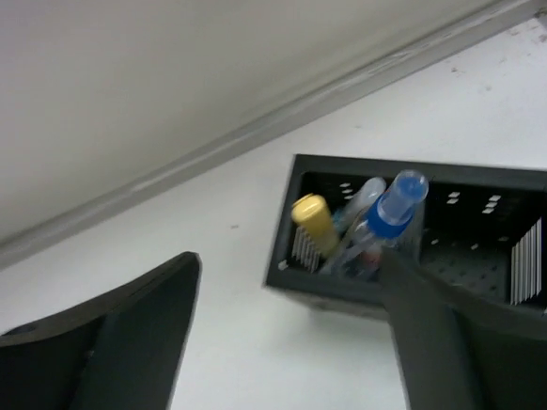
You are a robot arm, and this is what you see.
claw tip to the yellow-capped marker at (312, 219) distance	11 cm
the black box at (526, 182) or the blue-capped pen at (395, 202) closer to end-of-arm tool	the blue-capped pen
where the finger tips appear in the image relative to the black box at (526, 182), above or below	below
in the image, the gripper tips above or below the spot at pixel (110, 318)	above
